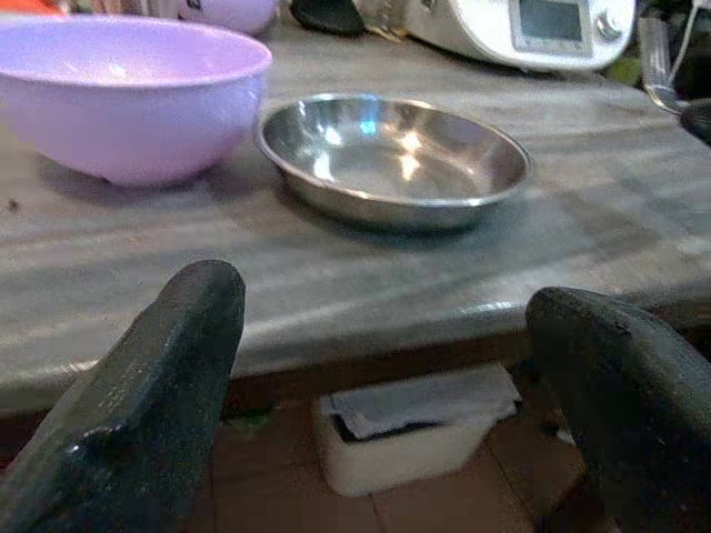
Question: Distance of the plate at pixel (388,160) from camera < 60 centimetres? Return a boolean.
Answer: true

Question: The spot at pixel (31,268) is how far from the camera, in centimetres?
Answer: 18.0 centimetres

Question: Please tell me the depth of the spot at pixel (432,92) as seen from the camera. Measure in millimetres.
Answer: 457 millimetres

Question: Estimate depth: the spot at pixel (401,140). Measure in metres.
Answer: 0.302 metres

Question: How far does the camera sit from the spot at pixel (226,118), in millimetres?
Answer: 210 millimetres

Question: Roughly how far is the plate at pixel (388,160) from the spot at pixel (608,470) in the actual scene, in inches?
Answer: 9.4 inches

